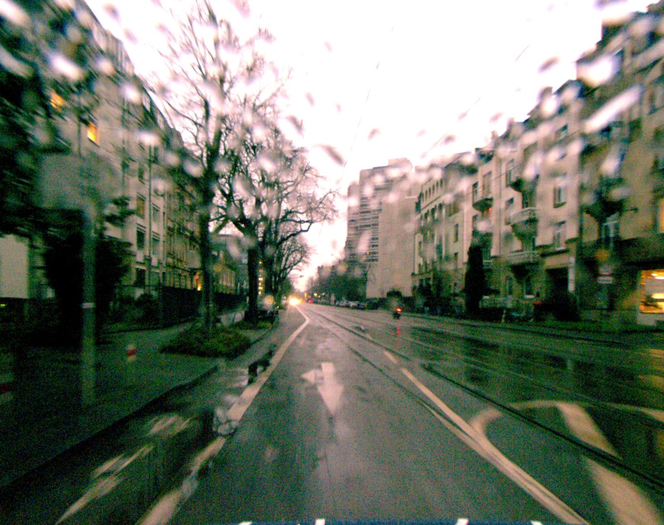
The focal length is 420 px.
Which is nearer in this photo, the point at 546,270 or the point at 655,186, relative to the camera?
the point at 655,186

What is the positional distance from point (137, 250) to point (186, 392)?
2756cm

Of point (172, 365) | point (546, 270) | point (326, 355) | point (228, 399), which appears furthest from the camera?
point (546, 270)

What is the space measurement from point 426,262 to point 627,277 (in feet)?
124

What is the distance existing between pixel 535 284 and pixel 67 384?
34370 millimetres

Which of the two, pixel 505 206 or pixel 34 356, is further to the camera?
pixel 505 206

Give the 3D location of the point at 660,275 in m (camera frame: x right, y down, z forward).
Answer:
(19.03, 0.82, 25.04)

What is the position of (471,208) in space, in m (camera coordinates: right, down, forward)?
(15.63, -5.81, 48.90)

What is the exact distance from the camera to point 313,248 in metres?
50.9

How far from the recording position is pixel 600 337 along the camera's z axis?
63.7ft

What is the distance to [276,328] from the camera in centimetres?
2427

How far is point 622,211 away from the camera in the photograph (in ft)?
86.5

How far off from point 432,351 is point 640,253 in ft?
62.6

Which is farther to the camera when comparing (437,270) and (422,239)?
(422,239)

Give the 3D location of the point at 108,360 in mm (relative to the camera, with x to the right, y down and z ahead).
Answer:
(-5757, 2524, 10473)

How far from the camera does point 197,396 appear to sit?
744 cm

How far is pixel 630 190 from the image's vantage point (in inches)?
1028

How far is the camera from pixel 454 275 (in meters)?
52.7

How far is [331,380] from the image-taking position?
860 centimetres

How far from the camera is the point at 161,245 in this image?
38.5 meters

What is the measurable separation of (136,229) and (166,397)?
93.6 feet

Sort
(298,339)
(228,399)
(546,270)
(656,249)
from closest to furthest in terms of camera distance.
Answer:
(228,399)
(298,339)
(656,249)
(546,270)

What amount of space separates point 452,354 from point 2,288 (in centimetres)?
2097
